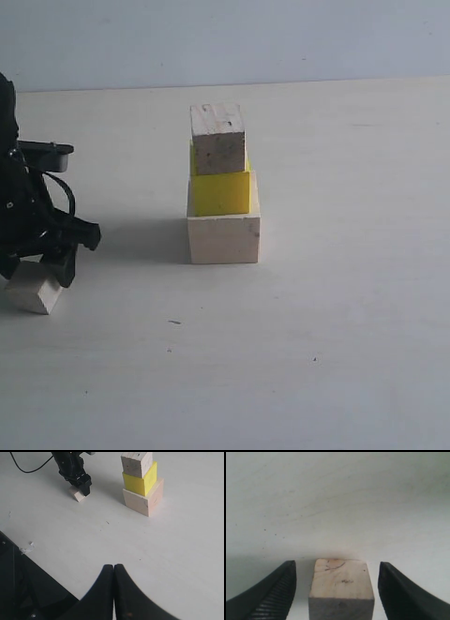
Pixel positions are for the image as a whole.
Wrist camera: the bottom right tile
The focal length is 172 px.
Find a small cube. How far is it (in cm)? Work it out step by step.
Pixel: (341, 587)
Edge pixels: (310, 589), (372, 589)
Apparent span = 372 - 310 = 62 px
True span ≈ 3.7 cm
Distance from the camera = focal length * true span / apparent span = 172 * 3.7 / 62 = 10.3 cm
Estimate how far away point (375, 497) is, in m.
0.12
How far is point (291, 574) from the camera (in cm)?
10.8
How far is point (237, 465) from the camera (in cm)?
11.0
